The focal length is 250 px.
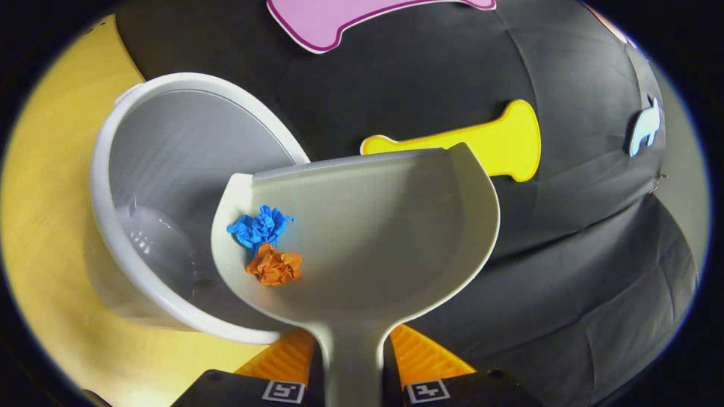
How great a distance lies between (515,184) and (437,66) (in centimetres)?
25.3

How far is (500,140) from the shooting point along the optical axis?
27.8 cm

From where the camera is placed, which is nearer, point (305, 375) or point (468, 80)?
point (305, 375)

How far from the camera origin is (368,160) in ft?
0.590

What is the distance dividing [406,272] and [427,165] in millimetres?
90

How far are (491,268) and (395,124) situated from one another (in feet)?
1.497

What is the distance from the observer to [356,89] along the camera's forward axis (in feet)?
0.793

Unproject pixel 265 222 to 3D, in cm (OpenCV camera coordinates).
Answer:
(-7.0, 1.5, 16.4)

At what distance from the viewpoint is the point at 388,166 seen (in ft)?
0.578

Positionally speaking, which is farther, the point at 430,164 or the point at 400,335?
the point at 430,164

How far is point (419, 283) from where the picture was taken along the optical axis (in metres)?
0.140

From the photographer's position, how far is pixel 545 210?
0.401 metres

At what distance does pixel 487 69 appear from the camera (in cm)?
22.9

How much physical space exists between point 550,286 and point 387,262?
1.947 ft

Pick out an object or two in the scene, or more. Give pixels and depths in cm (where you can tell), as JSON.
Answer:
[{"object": "dustpan", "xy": [389, 242], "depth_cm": 15.4}, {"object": "garbage bin", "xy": [172, 167]}]

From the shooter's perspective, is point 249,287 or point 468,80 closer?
point 249,287

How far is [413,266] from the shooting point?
14.5cm

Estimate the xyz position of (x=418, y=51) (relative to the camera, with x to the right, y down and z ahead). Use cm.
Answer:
(6.5, -19.6, 21.4)
